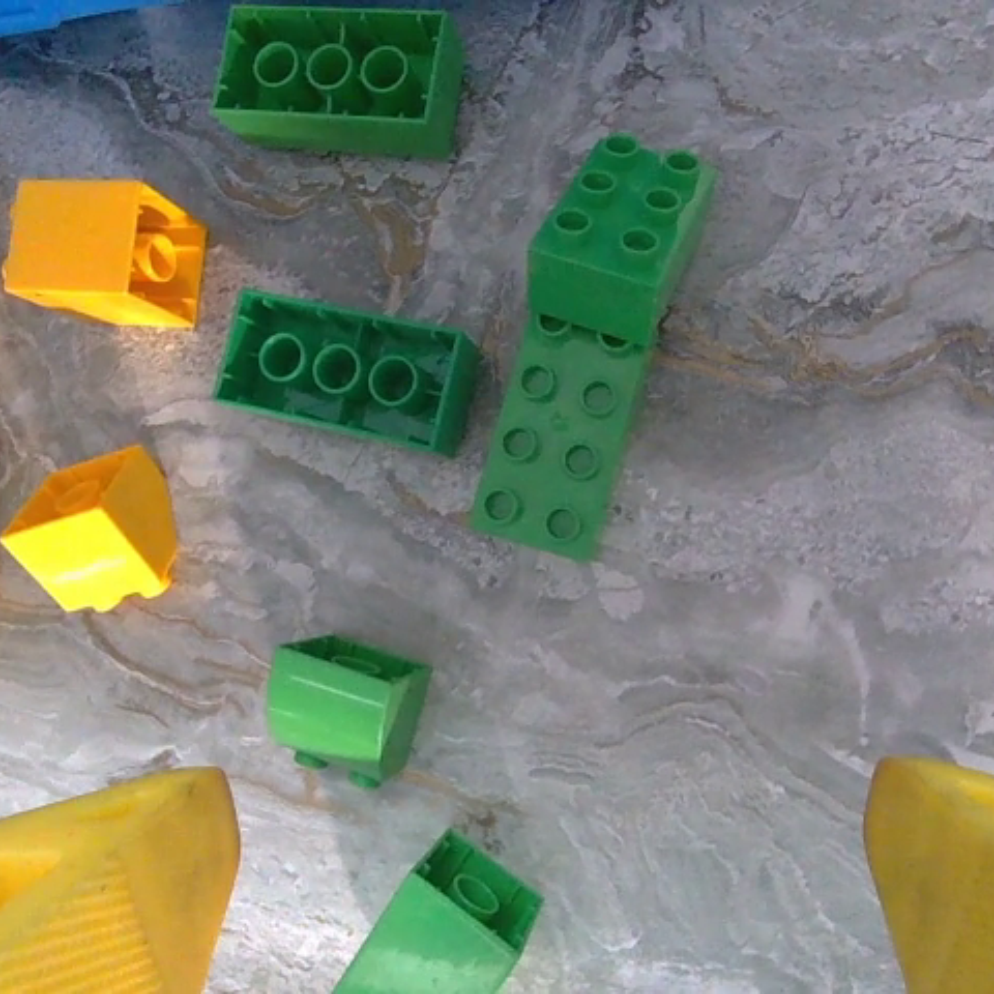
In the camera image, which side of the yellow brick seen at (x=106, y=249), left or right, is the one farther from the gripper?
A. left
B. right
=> A. left
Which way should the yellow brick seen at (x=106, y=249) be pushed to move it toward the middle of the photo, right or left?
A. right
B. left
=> A. right
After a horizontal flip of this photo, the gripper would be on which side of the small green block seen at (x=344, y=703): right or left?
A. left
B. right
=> A. left
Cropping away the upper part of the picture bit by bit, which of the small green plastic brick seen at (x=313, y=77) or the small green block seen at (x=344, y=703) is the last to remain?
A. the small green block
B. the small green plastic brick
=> A. the small green block
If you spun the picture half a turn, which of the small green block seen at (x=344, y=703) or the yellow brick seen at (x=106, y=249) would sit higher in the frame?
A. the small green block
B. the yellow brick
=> A. the small green block
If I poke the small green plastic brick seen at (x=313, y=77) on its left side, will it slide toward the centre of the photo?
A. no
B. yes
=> B. yes
